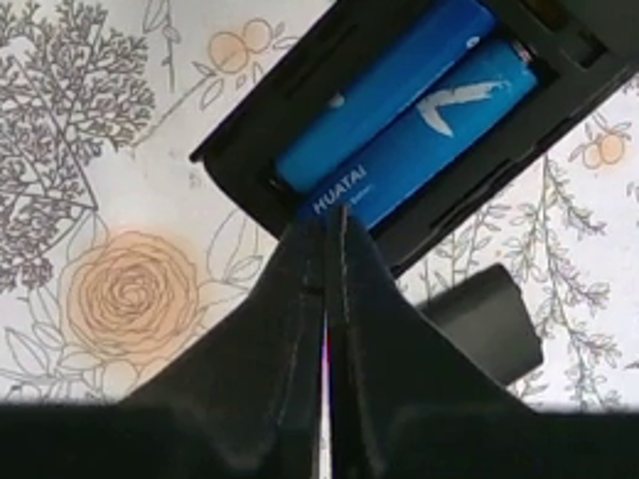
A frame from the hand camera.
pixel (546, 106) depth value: 13.0 centimetres.
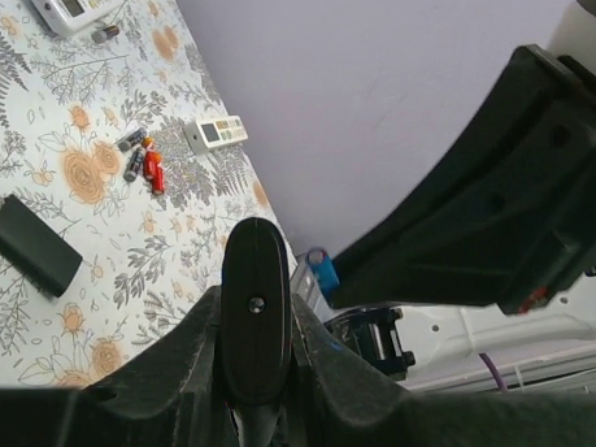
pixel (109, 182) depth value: 41.1 centimetres.
